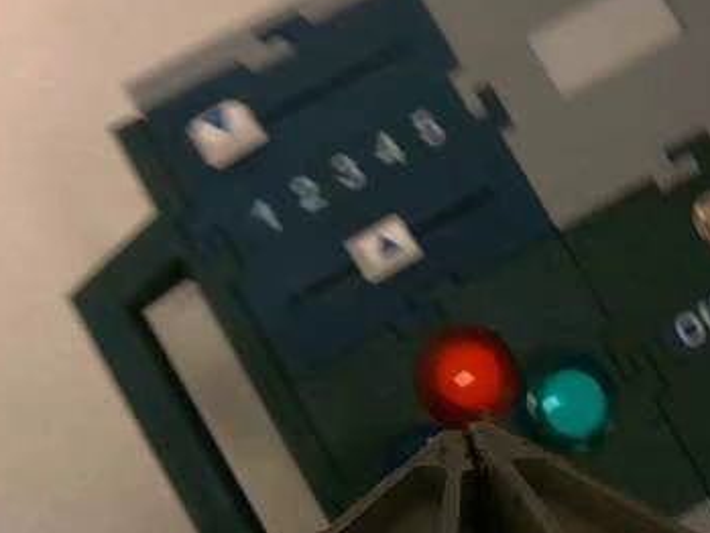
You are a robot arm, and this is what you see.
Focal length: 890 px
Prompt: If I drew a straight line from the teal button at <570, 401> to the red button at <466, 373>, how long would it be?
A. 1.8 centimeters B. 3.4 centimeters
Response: B. 3.4 centimeters

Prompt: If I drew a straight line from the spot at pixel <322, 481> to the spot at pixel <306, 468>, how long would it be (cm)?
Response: 0.6 centimeters

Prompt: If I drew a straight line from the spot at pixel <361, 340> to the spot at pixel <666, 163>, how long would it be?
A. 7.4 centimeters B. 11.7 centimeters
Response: B. 11.7 centimeters

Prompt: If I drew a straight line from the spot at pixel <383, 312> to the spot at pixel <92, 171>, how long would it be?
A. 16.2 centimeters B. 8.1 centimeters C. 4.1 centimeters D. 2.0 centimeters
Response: A. 16.2 centimeters

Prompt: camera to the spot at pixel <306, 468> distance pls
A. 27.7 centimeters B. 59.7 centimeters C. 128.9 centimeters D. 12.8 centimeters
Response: A. 27.7 centimeters

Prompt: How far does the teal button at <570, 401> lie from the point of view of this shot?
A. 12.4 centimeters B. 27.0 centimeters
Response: B. 27.0 centimeters

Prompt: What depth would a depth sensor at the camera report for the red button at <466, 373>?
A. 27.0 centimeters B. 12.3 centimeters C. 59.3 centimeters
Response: A. 27.0 centimeters

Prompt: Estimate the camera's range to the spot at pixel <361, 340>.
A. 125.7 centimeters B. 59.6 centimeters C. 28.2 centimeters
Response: C. 28.2 centimeters

